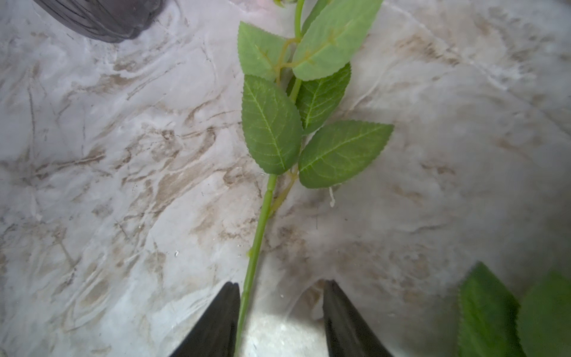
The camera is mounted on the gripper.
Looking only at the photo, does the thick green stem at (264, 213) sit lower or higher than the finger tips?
higher
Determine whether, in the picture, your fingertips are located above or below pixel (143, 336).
above
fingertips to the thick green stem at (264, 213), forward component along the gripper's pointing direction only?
about 3.8 cm
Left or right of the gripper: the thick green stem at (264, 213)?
left
